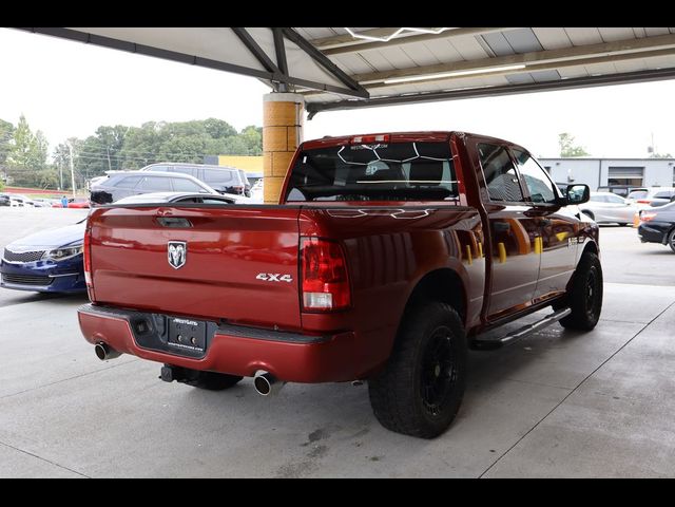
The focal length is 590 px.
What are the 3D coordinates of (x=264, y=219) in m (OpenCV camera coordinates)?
(-0.35, -0.16, 2.76)

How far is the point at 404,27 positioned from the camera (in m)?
8.02

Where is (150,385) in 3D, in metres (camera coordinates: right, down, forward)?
(-1.42, 0.99, 4.43)

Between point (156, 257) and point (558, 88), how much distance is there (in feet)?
31.3

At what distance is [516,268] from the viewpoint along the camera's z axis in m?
4.36

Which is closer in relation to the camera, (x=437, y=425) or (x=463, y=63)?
(x=437, y=425)

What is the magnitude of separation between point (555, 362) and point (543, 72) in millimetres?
6812

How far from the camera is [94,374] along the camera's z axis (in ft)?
15.4

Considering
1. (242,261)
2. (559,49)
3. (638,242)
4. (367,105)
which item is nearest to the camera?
(242,261)

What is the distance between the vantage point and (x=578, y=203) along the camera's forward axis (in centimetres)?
560

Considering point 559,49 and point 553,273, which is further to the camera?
point 559,49

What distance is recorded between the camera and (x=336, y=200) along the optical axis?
14.7ft

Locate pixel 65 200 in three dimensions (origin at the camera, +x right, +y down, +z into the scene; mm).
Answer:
(-20318, -3985, 43781)

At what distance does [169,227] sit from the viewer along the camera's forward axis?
309 cm

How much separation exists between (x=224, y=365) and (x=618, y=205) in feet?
72.1

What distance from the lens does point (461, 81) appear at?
1109cm

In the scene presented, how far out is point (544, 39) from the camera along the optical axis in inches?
340

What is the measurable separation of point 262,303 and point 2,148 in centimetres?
5972

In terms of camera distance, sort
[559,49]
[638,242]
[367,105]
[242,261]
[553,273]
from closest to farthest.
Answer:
[242,261] → [553,273] → [559,49] → [367,105] → [638,242]

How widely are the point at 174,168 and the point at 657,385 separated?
16.7m

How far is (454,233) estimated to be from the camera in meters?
3.51

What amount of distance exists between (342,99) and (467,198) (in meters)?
8.93
